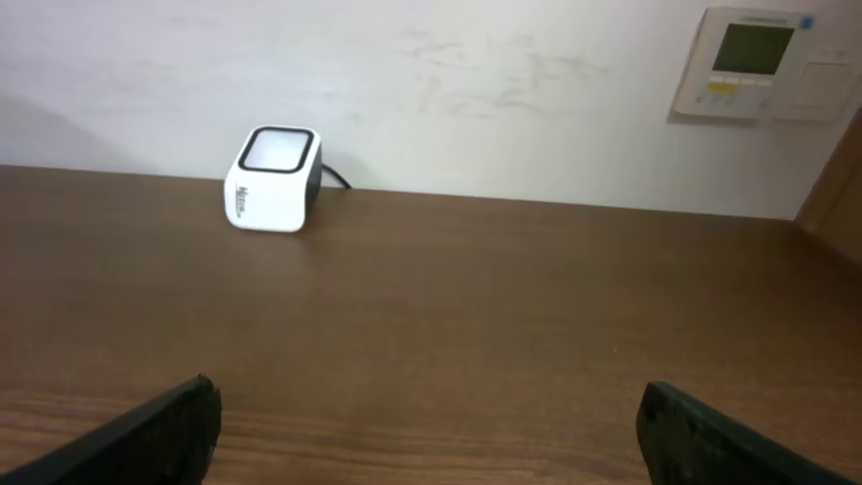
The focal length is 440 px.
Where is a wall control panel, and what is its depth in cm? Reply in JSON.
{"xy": [756, 61], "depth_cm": 55.1}
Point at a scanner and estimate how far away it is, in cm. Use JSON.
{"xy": [274, 178], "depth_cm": 47.8}
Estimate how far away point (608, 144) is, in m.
0.605
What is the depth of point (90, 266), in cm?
41.7
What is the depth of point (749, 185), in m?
0.635
